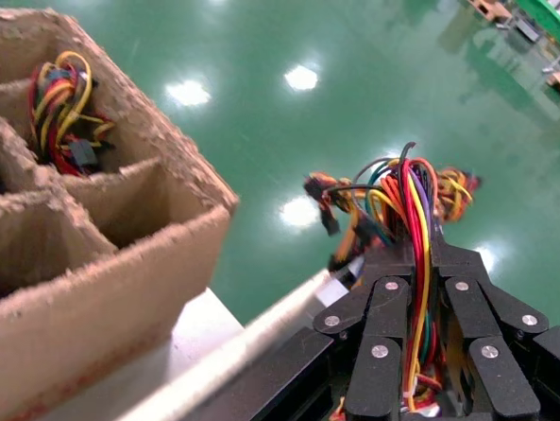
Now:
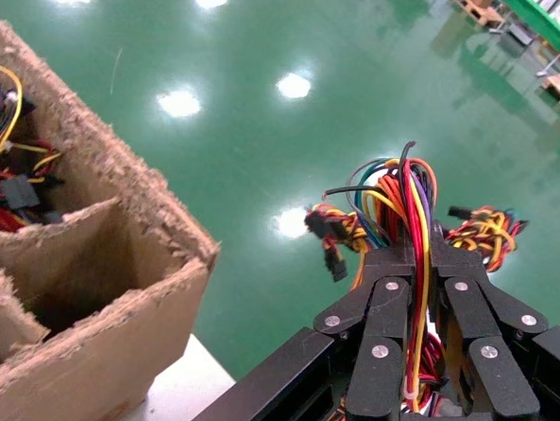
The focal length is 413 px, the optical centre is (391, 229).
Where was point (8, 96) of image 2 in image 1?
[81, 75]
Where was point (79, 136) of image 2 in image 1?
[130, 109]
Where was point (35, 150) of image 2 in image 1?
[93, 120]
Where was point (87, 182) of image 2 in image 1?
[133, 146]
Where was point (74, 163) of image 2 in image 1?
[124, 131]
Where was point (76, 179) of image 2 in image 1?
[124, 144]
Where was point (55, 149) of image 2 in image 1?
[109, 120]
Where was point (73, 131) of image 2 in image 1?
[125, 104]
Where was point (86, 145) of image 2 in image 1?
[135, 116]
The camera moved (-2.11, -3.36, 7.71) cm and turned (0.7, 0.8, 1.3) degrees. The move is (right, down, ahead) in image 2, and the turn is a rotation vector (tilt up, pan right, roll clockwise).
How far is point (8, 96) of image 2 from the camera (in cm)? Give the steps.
Match in image 1: (81, 75)
Lens distortion: small
With the camera's turn undone = (81, 75) rotated by (-0.7, -0.8, -1.3) degrees = (70, 86)
Shift in x = 70 - 8 = 62 px
Pixels from centre = 70 - 391 = -321 px
Depth = (focal length · move right - pixels from centre · move ahead) / shift = (413 · (-2.11) - (-321) · 7.71) / 62 = (-871.43 - (-2474.91)) / 62 = 1603.48 / 62 = 25.9 cm
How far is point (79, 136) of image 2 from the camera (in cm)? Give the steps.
Match in image 1: (130, 109)
Lens distortion: small
With the camera's turn undone = (130, 109) rotated by (-0.7, -0.8, -1.3) degrees = (120, 119)
Shift in x = 120 - 79 = 41 px
Pixels from centre = 120 - 391 = -271 px
Depth = (focal length · move right - pixels from centre · move ahead) / shift = (413 · (-2.11) - (-271) · 7.71) / 41 = (-871.43 - (-2089.41)) / 41 = 1217.98 / 41 = 29.7 cm
